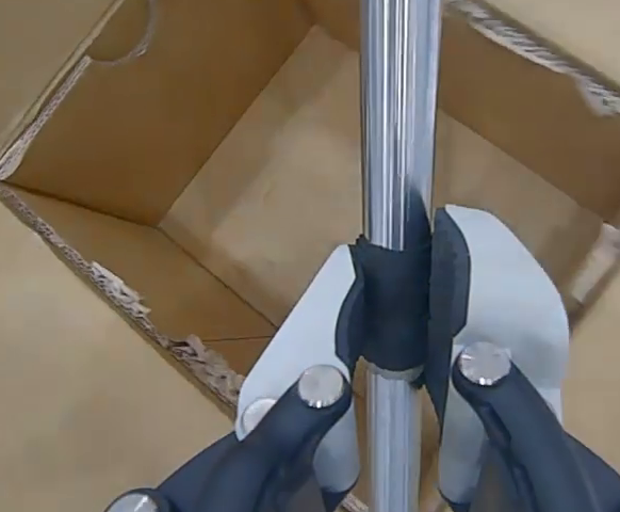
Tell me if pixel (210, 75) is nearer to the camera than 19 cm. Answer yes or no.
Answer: No
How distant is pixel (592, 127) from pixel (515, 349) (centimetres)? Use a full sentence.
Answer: The vector from pixel (515, 349) to pixel (592, 127) has a length of 20.9 cm.
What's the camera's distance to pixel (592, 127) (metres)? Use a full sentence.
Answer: The z-distance from the camera to pixel (592, 127) is 0.243 m.
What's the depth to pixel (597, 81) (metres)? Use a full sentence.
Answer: The distance between the lens and pixel (597, 81) is 0.216 m.
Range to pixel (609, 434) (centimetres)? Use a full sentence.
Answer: In camera coordinates, pixel (609, 434) has a depth of 19.4 cm.
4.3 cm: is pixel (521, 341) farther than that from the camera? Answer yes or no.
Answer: Yes
